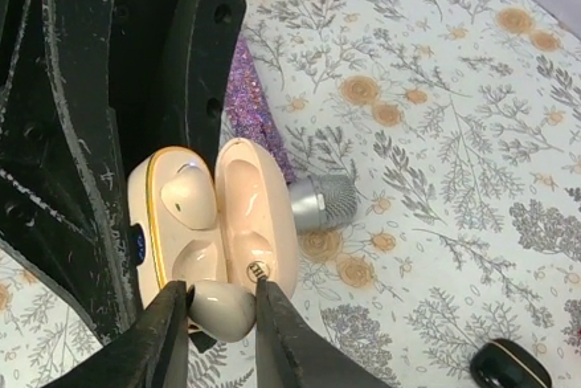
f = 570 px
Would moving the gripper 4.2 centimetres in its pointing direction leave it still before the charging case at 236,248? Write 1 for yes and 0 for no.
0
How far to the side of the end effector does the charging case at 236,248 lie (centimetres)? Leave out the unit. Positive means right.
0.4
